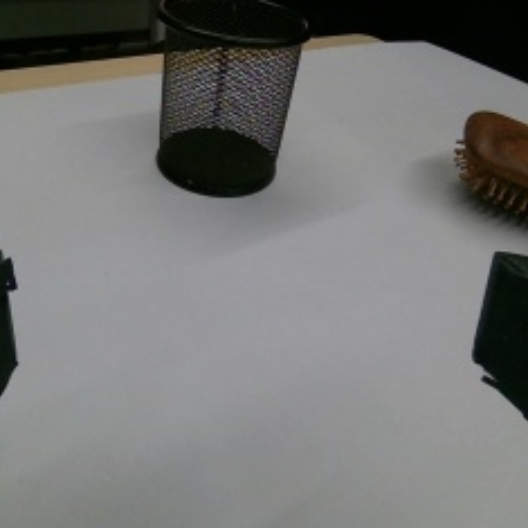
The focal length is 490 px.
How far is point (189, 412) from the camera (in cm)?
19.8
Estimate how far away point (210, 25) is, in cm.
28.9
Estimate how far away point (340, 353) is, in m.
0.230
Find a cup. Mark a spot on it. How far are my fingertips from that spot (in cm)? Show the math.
Where the fingertips would meet: at (256, 278), depth ≈ 11.2 cm
Cup: at (234, 39), depth ≈ 24.9 cm
Forward = object depth - fingertip depth = 24.9 - 11.2 = 13.7 cm
Right of the fingertips ≈ 0.1 cm
Down from the fingertips ≈ -12.0 cm
Distance = sqrt(forward^2 + right^2 + down^2) = sqrt(13.7^2 + 0.1^2 + (-12.0)^2) = 18.2 cm
